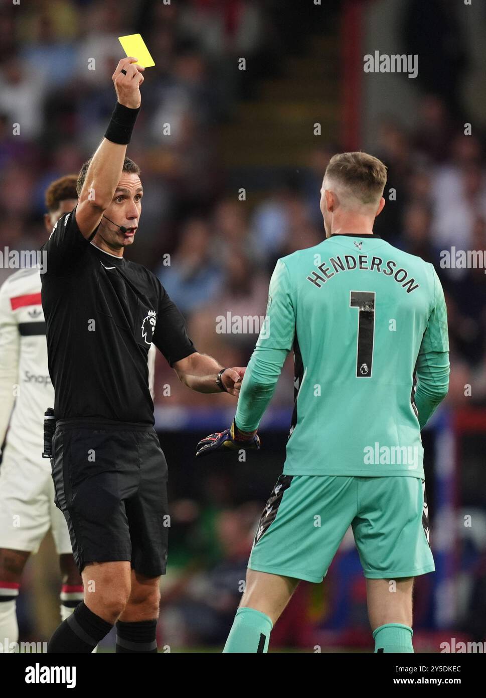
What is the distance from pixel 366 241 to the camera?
6949 millimetres

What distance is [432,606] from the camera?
1366 cm

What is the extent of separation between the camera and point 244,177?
62.5 ft

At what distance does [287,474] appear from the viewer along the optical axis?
688 cm

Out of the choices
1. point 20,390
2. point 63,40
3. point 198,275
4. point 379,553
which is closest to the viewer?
point 379,553

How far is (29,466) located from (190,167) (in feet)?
29.4

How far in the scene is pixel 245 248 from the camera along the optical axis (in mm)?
16734

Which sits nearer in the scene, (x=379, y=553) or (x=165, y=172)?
(x=379, y=553)

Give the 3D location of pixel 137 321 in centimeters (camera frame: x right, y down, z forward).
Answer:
(-41, -11, 771)

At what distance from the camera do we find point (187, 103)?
18875mm

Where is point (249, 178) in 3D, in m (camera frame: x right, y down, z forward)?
(0.06, -1.63, 19.03)

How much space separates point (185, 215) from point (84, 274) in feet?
33.9

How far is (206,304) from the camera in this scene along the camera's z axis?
15961 mm

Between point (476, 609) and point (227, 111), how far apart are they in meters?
7.53

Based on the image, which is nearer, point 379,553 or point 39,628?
point 379,553

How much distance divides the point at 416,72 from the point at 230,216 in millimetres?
3263

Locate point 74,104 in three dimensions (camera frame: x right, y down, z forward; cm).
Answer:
(-160, -232, 1892)

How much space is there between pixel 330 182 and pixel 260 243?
32.1ft

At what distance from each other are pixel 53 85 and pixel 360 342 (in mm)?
12781

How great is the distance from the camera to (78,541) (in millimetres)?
7102

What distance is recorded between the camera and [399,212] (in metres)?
16.2

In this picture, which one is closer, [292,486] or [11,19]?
[292,486]

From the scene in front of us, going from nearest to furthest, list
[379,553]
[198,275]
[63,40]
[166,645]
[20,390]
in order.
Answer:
[379,553] < [20,390] < [166,645] < [198,275] < [63,40]
